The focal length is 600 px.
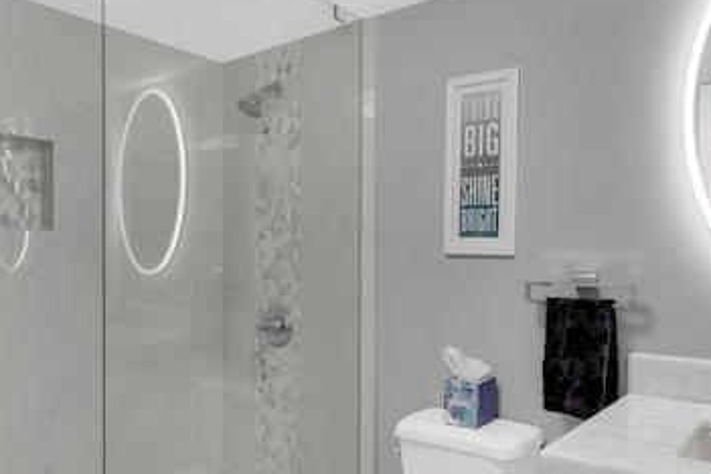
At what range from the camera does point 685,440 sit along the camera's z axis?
1.19 meters

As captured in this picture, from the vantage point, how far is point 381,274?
219cm

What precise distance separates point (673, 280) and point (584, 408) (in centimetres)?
43

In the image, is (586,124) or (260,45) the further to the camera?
(260,45)

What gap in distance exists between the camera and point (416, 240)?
6.86 ft

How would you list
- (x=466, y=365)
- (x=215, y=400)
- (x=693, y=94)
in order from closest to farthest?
(x=693, y=94)
(x=466, y=365)
(x=215, y=400)

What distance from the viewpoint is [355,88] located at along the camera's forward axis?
2.28 meters

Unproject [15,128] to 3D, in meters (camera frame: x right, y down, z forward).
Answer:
(-1.13, -0.36, 2.26)

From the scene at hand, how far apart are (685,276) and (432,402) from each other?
94 centimetres

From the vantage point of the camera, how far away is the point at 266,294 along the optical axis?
222 cm

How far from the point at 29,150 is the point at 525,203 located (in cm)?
173

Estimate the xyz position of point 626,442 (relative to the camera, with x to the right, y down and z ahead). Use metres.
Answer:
(0.58, 0.44, 1.17)

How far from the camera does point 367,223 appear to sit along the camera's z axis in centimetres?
223

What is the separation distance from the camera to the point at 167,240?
2.03 m

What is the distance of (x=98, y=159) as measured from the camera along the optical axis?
238 cm

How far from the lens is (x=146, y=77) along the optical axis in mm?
1977

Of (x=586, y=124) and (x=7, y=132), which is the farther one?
(x=7, y=132)

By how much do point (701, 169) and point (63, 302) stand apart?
217 centimetres

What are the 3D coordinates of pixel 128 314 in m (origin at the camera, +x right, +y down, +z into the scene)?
(-0.67, 0.24, 1.94)

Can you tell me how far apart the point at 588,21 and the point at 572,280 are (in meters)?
0.77

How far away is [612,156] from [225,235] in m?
1.30

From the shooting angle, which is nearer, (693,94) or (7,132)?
(693,94)

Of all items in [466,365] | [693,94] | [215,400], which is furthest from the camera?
[215,400]
